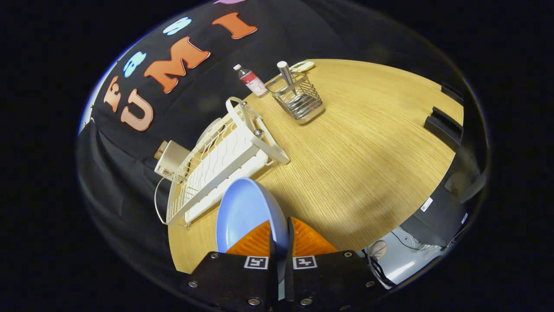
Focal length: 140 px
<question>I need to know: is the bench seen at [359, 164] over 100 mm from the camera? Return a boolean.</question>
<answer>True</answer>
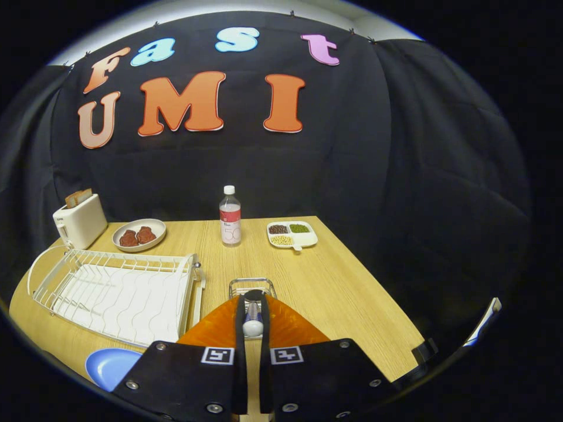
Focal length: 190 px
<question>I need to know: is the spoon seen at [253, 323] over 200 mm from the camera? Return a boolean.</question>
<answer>False</answer>
